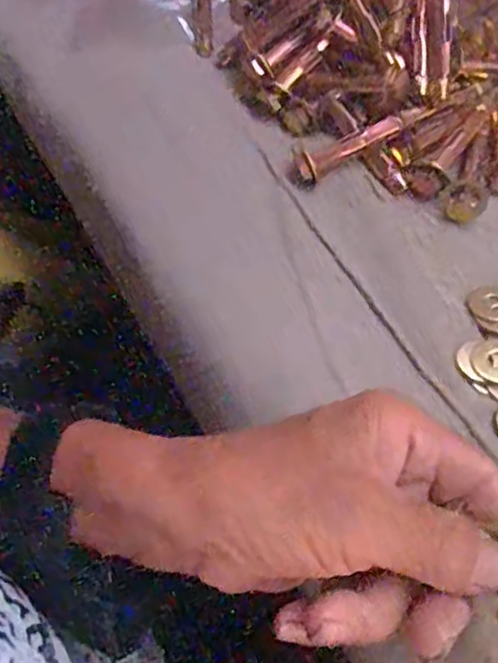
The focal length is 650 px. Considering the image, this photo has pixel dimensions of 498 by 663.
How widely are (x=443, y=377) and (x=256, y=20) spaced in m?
0.218

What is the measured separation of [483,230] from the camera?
30.7cm

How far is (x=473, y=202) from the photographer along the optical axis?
0.311 metres

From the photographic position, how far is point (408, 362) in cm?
27.8

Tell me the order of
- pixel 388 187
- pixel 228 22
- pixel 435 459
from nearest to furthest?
pixel 435 459 < pixel 388 187 < pixel 228 22

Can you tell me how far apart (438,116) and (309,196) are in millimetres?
81

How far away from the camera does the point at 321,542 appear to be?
189mm

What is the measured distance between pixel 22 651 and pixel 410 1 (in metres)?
0.329

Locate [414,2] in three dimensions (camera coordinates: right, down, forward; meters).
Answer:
(0.081, -0.161, 0.318)

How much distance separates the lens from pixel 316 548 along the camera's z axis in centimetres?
19.0

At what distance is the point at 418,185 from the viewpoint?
1.030 feet

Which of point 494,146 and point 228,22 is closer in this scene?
point 494,146

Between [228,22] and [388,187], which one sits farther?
[228,22]

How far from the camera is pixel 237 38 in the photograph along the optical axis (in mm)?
356

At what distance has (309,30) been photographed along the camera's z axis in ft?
1.066

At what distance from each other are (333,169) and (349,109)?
3.4 centimetres

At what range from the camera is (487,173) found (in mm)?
317

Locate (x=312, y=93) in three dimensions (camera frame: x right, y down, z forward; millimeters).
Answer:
(32, -120, 328)

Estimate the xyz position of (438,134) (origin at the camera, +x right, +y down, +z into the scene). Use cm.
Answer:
(9.4, -9.8, 32.3)

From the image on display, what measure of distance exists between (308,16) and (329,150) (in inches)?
2.74

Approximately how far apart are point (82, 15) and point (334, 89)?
0.524 feet

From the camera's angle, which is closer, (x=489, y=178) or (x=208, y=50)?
(x=489, y=178)

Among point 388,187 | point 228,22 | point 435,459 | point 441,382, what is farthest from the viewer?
point 228,22
